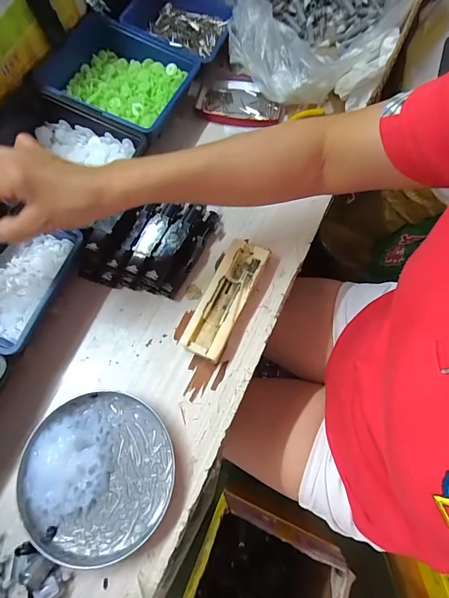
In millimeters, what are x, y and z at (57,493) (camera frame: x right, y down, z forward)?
(-154, 180, 317)

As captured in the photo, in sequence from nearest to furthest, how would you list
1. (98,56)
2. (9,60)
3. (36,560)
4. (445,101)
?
(445,101) < (36,560) < (9,60) < (98,56)

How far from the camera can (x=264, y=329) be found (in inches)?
15.05

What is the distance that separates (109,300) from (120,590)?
0.277 meters

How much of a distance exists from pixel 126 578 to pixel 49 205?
1.074 ft

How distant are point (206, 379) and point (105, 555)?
0.178 m

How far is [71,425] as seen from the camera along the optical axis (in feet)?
1.136

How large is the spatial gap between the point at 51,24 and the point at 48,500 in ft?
1.788

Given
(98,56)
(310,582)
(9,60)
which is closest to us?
(9,60)

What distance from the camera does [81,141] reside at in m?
0.431

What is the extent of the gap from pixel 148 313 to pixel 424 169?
29.6cm

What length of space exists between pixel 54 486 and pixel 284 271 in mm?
319

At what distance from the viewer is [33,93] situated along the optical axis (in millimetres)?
421

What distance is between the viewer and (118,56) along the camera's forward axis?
0.490 metres

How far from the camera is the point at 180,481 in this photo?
333mm

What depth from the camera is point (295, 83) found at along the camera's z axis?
1.495 feet

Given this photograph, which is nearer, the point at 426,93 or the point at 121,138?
the point at 426,93

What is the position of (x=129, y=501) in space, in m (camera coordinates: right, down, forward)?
(-0.091, 0.193, 0.329)

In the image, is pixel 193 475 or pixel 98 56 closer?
pixel 193 475

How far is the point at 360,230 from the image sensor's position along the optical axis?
2.665 feet

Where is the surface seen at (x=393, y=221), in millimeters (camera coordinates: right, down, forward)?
(285, -131, 579)

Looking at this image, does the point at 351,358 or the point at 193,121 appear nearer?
the point at 351,358

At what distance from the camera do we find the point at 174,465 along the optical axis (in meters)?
0.339
